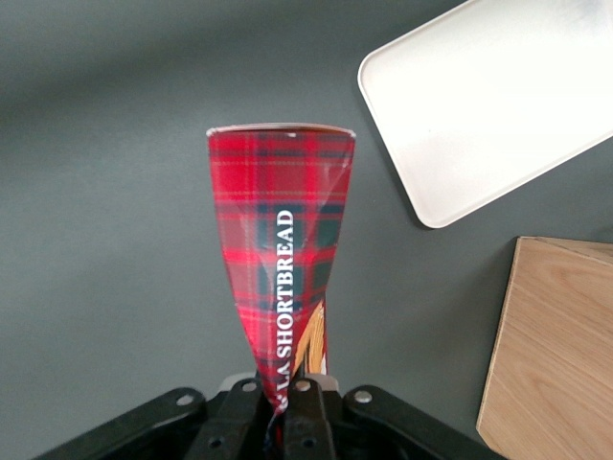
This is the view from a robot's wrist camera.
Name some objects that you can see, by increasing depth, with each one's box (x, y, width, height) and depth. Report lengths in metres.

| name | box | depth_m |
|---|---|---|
| wooden board | [477, 238, 136, 222] | 0.494 |
| white tray | [358, 0, 255, 228] | 0.518 |

